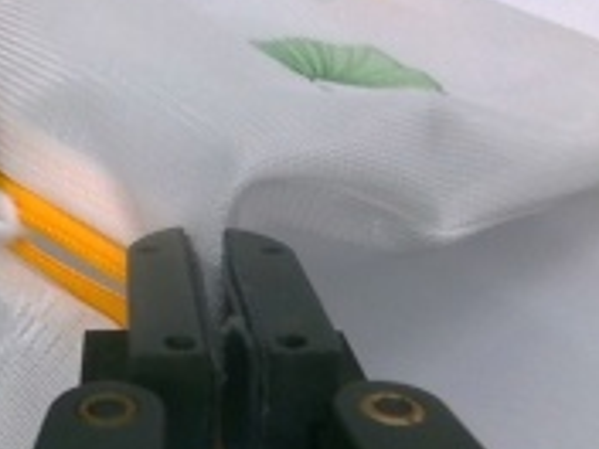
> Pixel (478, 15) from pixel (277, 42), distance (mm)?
52 mm.
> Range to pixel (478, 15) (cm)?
19.4 cm.
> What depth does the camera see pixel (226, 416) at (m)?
0.088 m.
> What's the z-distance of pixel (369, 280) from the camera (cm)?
20.7 cm.
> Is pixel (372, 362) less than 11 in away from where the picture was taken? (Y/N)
Y.
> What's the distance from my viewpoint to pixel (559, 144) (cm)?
17.5 cm.
